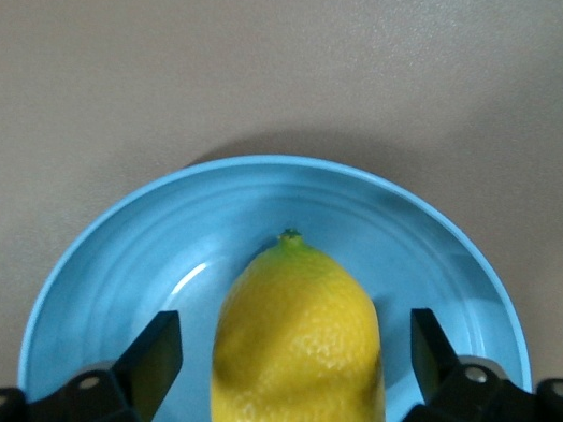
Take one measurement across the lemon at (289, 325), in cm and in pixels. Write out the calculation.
Real size ≈ 5.3 cm
Opposite edges: (217, 325), (377, 325)
Size in the image = 377 - 217 = 160 px
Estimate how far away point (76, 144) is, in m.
0.175
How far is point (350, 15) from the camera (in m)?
0.166
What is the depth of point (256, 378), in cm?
12.0
